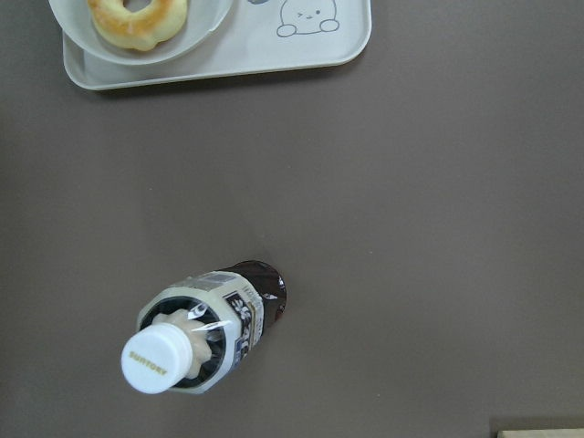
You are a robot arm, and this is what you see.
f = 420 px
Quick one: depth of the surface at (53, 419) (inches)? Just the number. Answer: 16.9
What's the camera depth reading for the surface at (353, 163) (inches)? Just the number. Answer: 15.6
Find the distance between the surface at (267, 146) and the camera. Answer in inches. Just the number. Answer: 16.0
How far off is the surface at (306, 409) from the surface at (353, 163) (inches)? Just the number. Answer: 9.2
